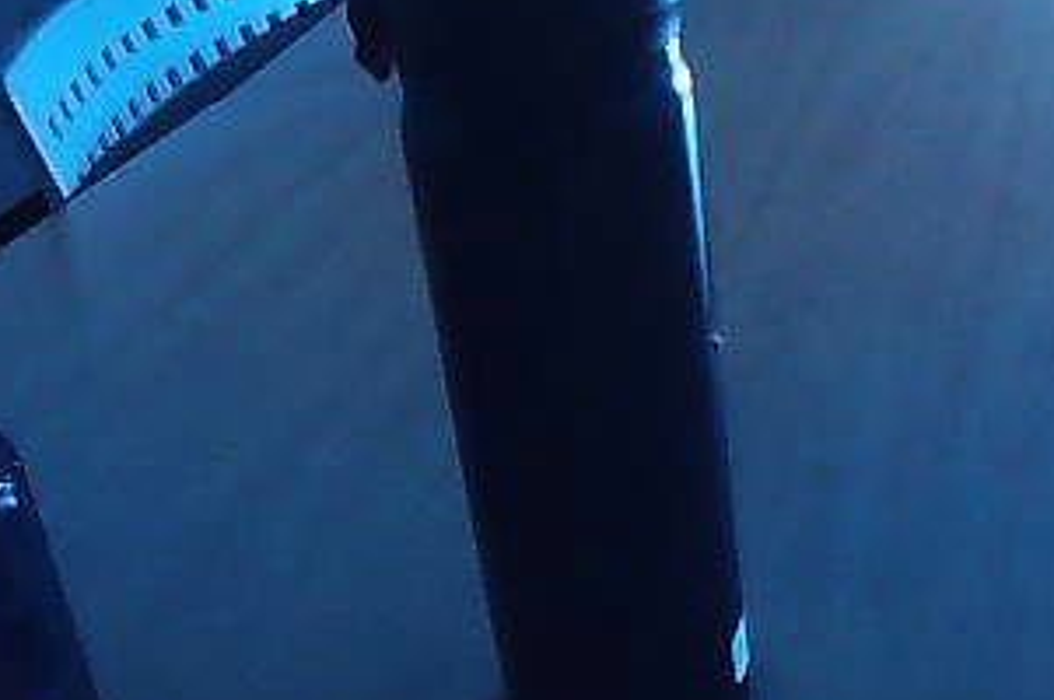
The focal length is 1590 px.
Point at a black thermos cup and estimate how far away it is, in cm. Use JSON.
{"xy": [537, 47], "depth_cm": 30.7}
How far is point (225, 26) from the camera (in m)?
1.19
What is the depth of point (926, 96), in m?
0.81
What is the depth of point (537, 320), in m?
0.34
